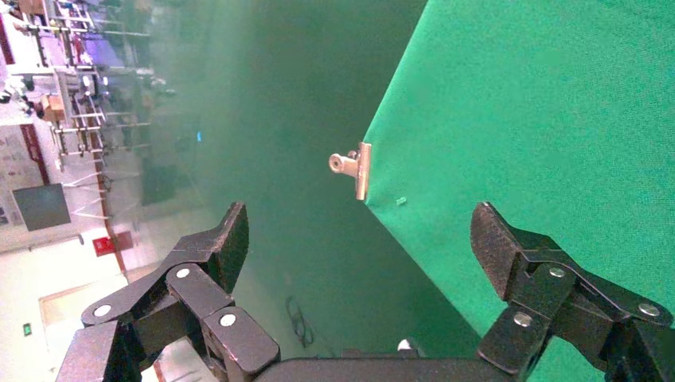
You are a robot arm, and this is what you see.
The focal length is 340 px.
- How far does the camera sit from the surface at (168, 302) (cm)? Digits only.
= 9.9
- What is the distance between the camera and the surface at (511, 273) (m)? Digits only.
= 0.122
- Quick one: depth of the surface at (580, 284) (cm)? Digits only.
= 10.4
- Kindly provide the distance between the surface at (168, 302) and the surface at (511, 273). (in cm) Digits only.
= 11.3
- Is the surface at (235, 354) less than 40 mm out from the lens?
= No.
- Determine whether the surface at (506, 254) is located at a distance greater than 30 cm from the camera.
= No.
